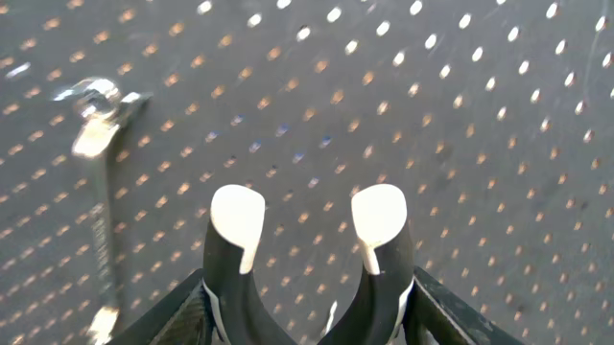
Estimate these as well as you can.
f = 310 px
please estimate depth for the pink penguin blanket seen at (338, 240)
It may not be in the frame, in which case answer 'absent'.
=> absent
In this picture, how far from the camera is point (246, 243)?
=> 74mm.
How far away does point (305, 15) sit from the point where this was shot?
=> Around 160mm.
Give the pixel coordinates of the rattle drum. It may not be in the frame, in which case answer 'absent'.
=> absent
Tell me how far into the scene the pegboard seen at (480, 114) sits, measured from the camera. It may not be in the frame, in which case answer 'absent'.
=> Roughly 174mm.
